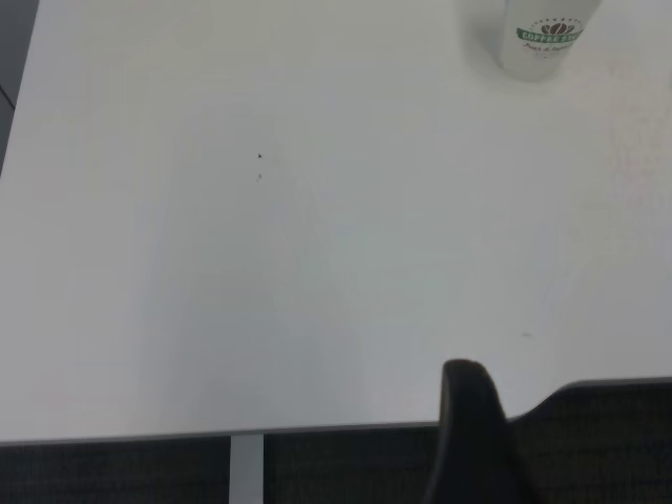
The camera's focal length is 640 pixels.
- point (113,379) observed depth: 49 centimeters
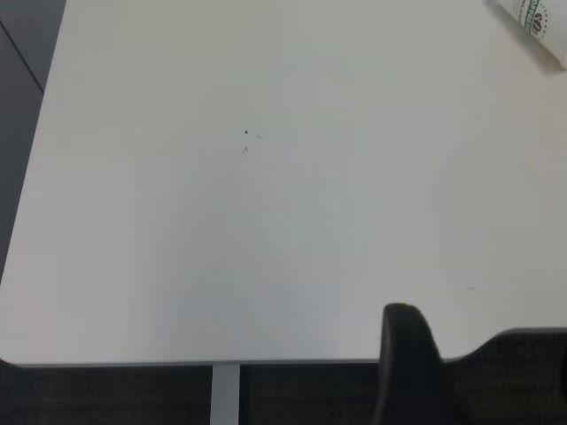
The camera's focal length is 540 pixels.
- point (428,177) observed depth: 55 centimeters
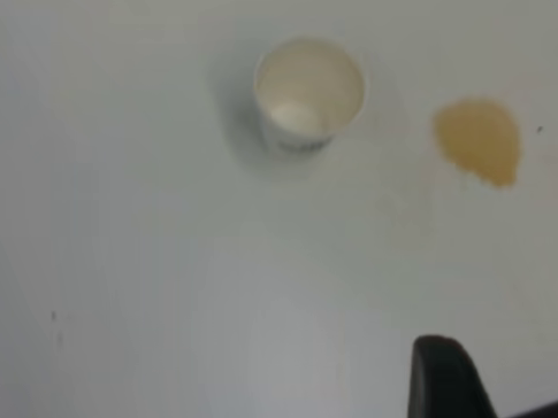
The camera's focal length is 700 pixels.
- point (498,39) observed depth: 71 centimeters
